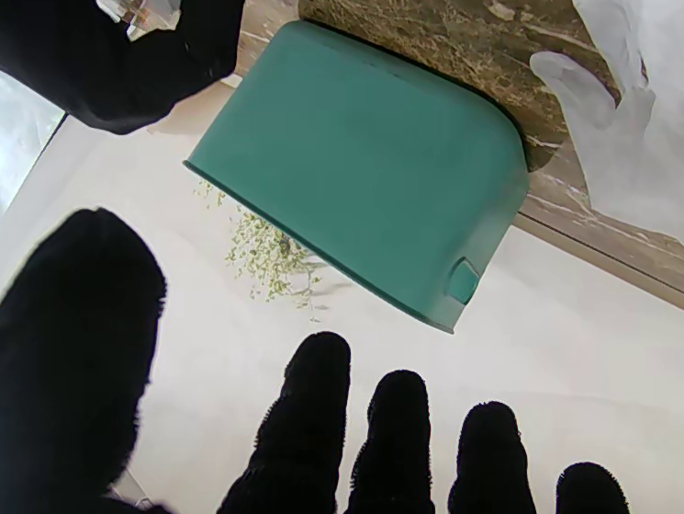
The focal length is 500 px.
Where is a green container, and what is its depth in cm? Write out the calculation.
Position in the image: (355, 149)
Opposite edges: (314, 253), (431, 72)
Size in pixels = √((431 − 314)² + (253 − 72)²) = 216 px
Real size ≈ 14.5 cm
Distance from the camera = focal length × real size ÷ size in pixels = 500 × 14.5 ÷ 216 = 33.6 cm
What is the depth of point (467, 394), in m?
0.616
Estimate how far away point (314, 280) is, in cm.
74.2
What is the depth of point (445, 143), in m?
0.328
